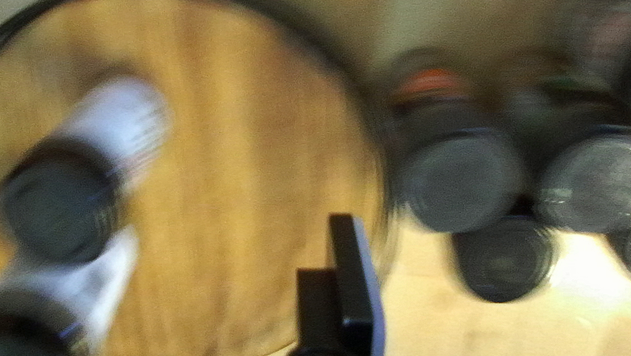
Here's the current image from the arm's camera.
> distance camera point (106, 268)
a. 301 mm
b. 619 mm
a. 301 mm
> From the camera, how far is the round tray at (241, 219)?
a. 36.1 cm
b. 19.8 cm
a. 36.1 cm
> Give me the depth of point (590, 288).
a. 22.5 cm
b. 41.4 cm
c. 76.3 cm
b. 41.4 cm
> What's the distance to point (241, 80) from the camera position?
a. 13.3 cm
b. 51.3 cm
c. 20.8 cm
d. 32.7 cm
d. 32.7 cm
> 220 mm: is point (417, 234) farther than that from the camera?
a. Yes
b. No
a. Yes
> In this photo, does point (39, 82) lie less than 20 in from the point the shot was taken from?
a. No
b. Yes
b. Yes
